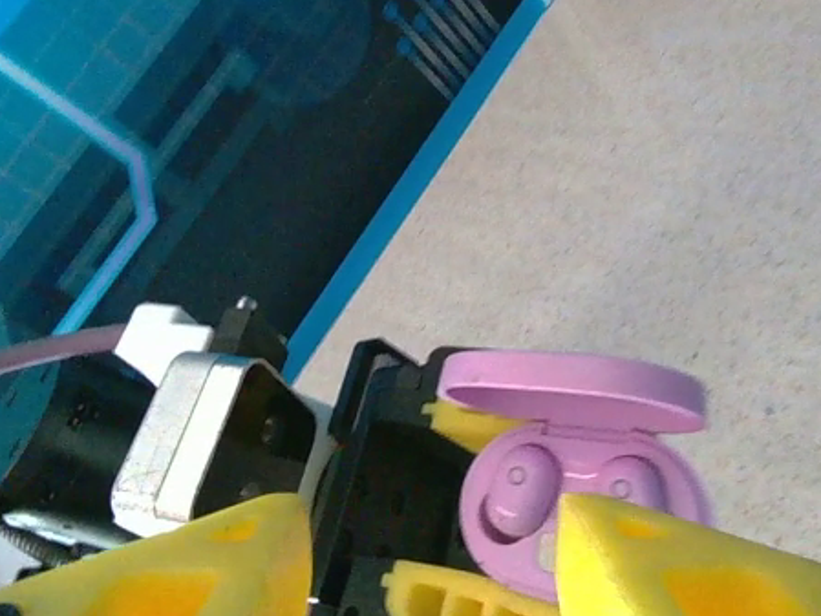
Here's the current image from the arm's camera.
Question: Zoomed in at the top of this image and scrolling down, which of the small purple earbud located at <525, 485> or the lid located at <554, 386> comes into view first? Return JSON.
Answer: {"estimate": "the lid"}

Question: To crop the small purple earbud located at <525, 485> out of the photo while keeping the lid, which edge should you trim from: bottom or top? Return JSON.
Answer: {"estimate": "bottom"}

